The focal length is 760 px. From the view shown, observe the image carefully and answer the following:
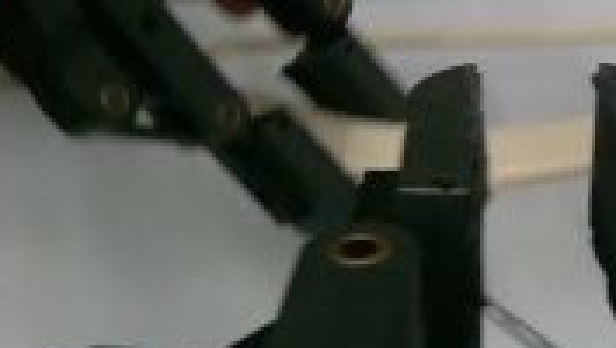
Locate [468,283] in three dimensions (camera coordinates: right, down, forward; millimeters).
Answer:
(16, 11, 77)

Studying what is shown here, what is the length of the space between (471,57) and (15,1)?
0.443ft

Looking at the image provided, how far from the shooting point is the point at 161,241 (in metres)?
0.22

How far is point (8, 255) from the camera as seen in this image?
226mm

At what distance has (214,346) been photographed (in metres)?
0.20

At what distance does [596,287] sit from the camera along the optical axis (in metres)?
0.18

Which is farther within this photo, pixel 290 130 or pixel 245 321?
pixel 245 321

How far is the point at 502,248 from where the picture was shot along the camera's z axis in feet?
0.63

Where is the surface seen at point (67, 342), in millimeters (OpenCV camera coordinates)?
(-57, 41, 209)

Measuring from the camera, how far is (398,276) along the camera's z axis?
68mm

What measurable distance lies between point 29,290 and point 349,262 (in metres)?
0.17

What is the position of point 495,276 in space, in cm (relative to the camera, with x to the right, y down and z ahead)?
(4.7, 2.6, 18.9)

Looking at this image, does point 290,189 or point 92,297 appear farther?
point 92,297

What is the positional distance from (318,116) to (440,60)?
0.06 meters

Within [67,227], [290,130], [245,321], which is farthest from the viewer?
[67,227]

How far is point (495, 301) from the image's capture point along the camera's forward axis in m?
0.19

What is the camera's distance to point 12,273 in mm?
223

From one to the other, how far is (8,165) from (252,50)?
0.08m

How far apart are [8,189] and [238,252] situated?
73mm

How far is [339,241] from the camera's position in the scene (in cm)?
7.4

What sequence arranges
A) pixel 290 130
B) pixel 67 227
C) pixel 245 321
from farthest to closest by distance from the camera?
pixel 67 227, pixel 245 321, pixel 290 130
